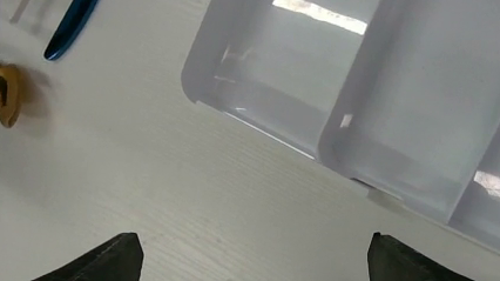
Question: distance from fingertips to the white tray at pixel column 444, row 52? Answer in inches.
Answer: 7.3 inches

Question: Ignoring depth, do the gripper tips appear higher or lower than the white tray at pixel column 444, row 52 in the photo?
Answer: lower

